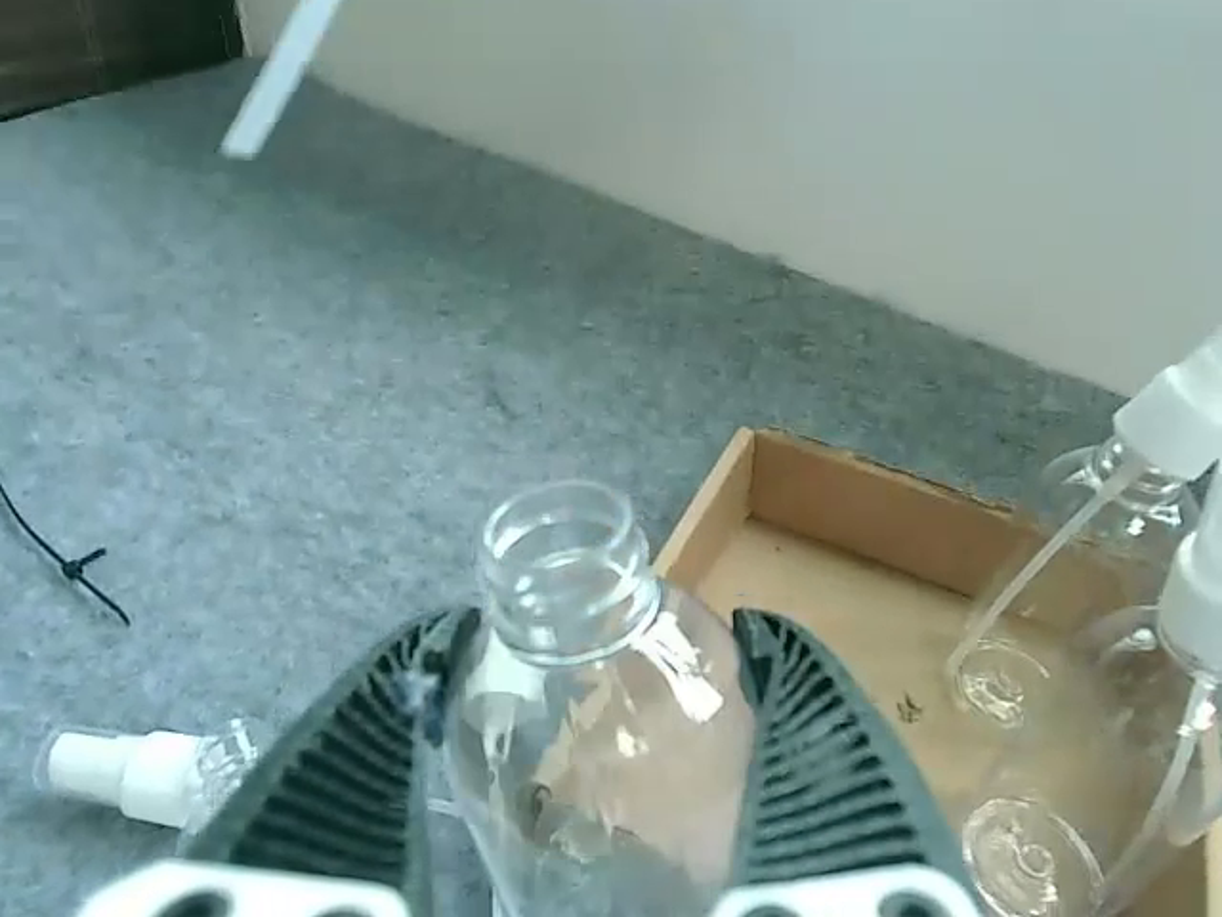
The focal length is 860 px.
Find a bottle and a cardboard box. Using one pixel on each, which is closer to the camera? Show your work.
Bottle: pixel (600, 721), depth: about 11.0 cm
Cardboard box: pixel (812, 533), depth: about 31.8 cm
Compare the depths: 11.0 < 31.8
Answer: bottle
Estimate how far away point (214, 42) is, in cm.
62.4
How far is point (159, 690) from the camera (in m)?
0.257
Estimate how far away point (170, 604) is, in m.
0.280
